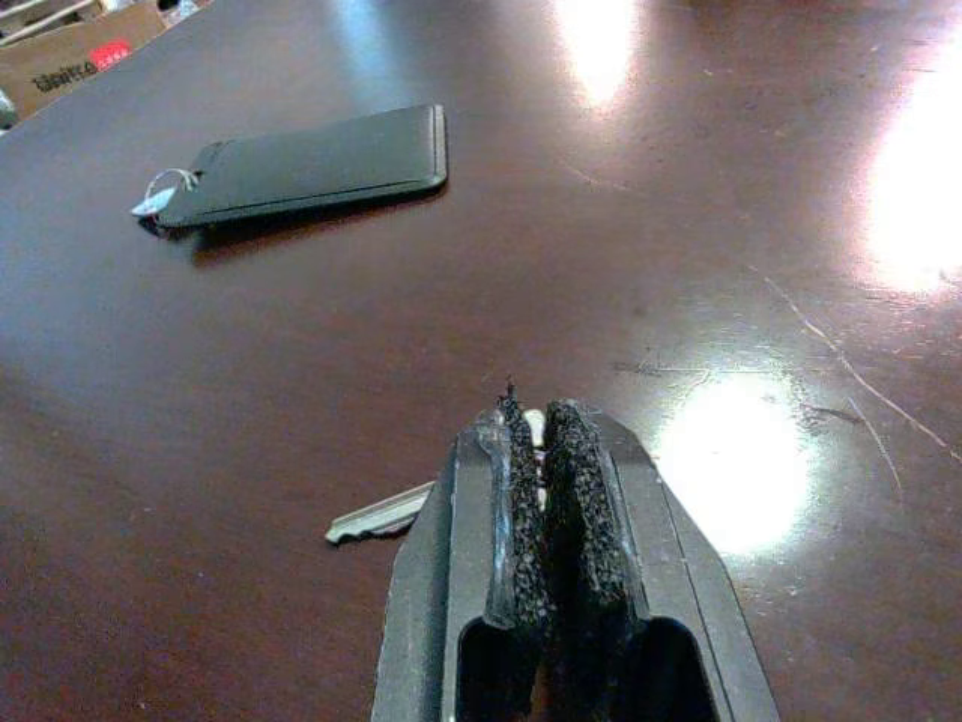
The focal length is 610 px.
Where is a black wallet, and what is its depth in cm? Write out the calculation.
Location: (385, 157)
Endpoints: (173, 194), (445, 145)
Apparent size = √((445 − 173)² + (194 − 145)²) = 276 px
True size ≈ 11.1 cm
Depth = focal length × true size / apparent size = 610 × 11.1 / 276 = 24.5 cm
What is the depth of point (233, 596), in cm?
12.7
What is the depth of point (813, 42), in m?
0.23
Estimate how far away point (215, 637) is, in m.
0.12
